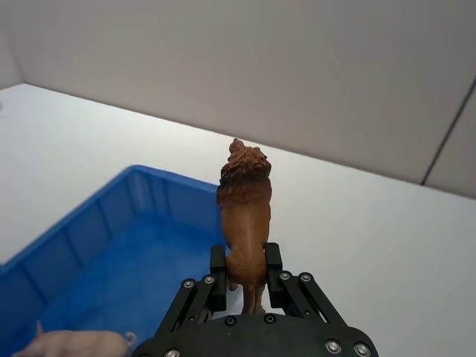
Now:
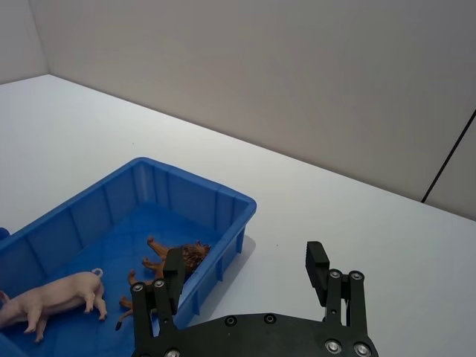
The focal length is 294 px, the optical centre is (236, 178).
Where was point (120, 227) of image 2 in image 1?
[119, 240]
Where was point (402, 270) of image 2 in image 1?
[412, 256]
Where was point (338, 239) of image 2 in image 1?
[344, 231]
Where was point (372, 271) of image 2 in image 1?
[382, 261]
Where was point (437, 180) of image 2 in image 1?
[435, 162]
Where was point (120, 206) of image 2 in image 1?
[117, 218]
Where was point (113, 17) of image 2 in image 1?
[87, 18]
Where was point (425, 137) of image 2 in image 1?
[422, 120]
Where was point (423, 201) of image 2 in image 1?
[423, 183]
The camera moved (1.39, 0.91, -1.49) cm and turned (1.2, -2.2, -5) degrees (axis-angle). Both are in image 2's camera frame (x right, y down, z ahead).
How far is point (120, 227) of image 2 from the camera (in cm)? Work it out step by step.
Match in image 1: (119, 240)
Lens distortion: small
Corrected for the turn = (119, 240) rotated by (-1.2, 2.2, 5) degrees = (126, 236)
Shift in y = 236 - 227 = 9 px, too small to triangulate
Depth ~ 37.8 cm
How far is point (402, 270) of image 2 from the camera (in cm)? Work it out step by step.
Match in image 1: (412, 256)
Lens distortion: small
Corrected for the turn = (412, 256) rotated by (-1.2, 2.2, 5) degrees = (421, 281)
Shift in x = 421 - 402 = 19 px
Pixels from centre = 421 - 236 = 185 px
Depth = (focal length * move right - pixels from centre * move ahead) / shift = (294 * 1.39 - 185 * (-1.49)) / 19 = (408.66 - (-275.65)) / 19 = 684.31 / 19 = 36.0 cm
